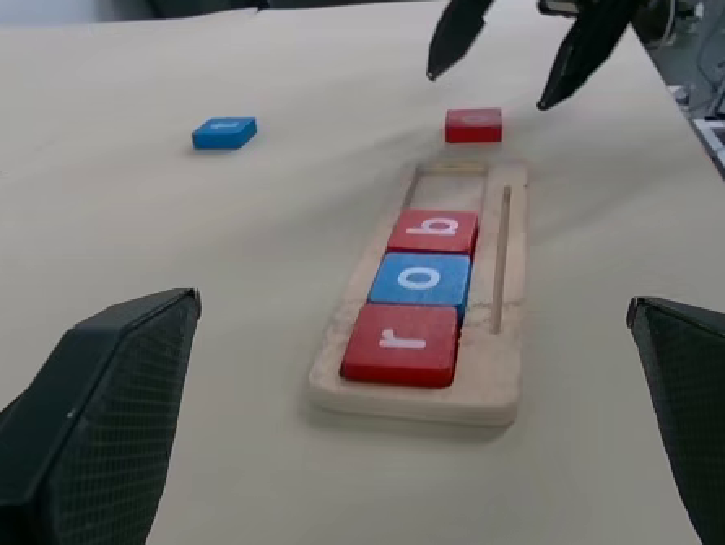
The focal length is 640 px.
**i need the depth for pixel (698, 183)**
0.274m, roughly.

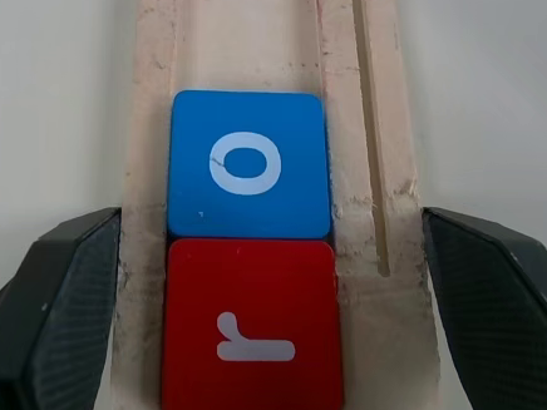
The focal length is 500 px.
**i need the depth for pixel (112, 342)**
0.094m, roughly.

